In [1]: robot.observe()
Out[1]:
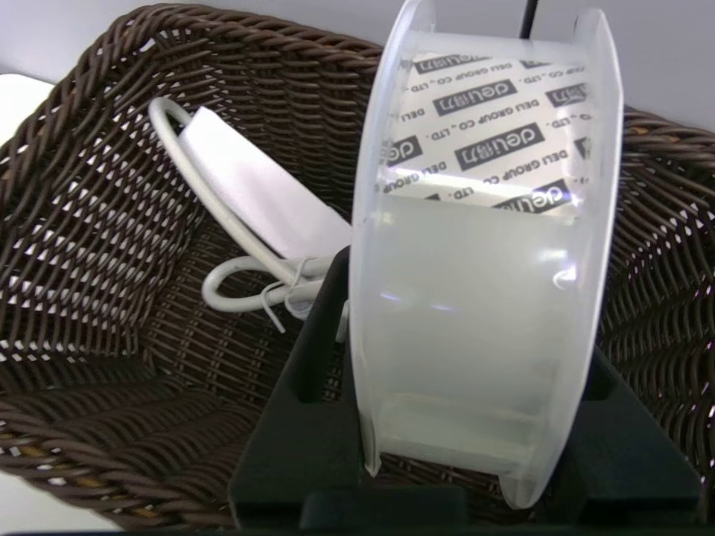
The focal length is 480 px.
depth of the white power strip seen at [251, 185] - 8.6 inches
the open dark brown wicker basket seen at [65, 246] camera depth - 9.0 inches
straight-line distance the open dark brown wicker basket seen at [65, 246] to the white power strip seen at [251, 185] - 3.5 inches
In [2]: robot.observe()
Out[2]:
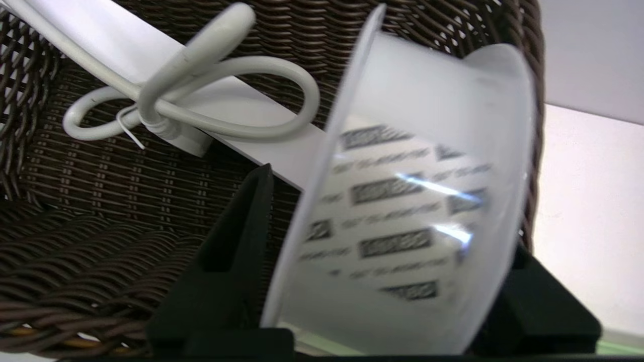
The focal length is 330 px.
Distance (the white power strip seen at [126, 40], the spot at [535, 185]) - 7.4 inches
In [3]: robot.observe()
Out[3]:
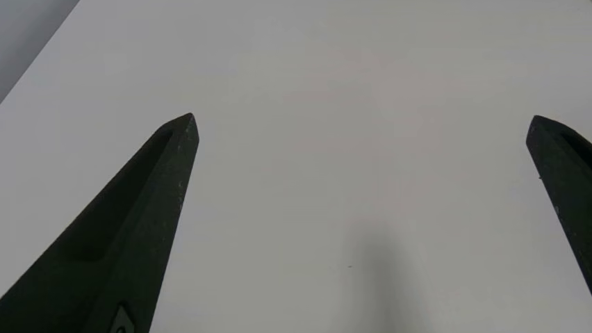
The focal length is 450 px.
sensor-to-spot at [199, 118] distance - 11.0 inches
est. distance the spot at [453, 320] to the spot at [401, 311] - 0.8 inches
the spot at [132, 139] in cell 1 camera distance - 9.6 inches
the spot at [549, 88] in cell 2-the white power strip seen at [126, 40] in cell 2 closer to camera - The white power strip seen at [126, 40] in cell 2
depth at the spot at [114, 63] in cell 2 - 5.8 inches
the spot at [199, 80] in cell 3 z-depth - 12.0 inches
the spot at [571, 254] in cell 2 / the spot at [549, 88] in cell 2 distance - 5.0 inches
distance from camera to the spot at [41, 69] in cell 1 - 15.0 inches
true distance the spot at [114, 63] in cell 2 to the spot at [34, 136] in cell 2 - 4.1 inches
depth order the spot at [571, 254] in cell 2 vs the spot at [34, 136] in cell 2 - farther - The spot at [571, 254] in cell 2
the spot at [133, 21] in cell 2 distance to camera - 6.0 inches
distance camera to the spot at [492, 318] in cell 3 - 6.8 inches
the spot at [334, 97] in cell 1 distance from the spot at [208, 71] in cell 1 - 2.8 inches
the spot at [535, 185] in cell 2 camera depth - 4.9 inches
